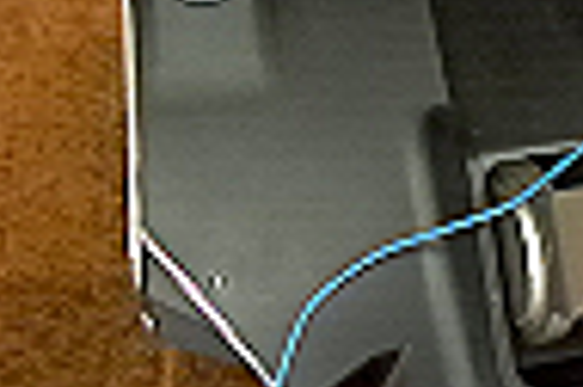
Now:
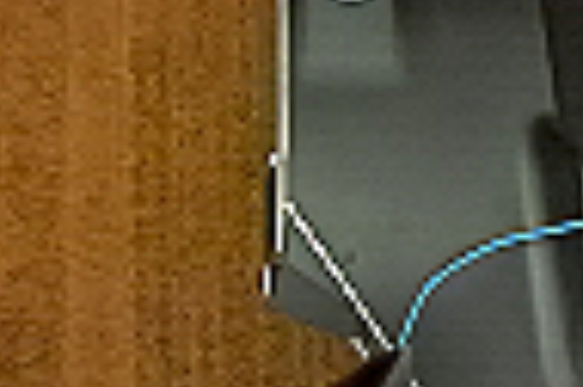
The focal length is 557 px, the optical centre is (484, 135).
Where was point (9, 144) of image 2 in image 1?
out of view
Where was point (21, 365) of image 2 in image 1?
out of view
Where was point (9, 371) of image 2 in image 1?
out of view
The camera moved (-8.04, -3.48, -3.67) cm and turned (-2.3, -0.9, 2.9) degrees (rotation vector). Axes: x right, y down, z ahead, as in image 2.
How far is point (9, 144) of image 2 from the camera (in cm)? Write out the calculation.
Same point in image 1: out of view, so can't triangulate
Depth ≈ 61.9 cm
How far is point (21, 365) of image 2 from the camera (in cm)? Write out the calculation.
Same point in image 1: out of view, so can't triangulate
Depth ≈ 59.5 cm
